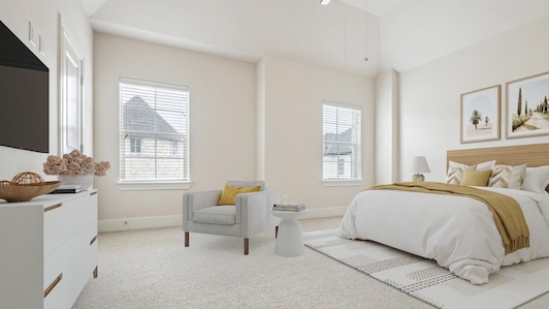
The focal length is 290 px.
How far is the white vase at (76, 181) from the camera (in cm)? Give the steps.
Edges: (58, 179), (94, 178)
True span ≈ 25.5 cm
Span in the image = √((94 − 58)² + (179 − 178)²) = 36 px
Distance = focal length × true span ÷ span in the image = 290 × 25.5 ÷ 36 = 205.4 cm
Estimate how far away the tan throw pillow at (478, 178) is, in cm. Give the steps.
Edges: (462, 178), (489, 178)
True span ≈ 36.8 cm
Span in the image = 489 − 462 = 27 px
Distance = focal length × true span ÷ span in the image = 290 × 36.8 ÷ 27 = 395.3 cm
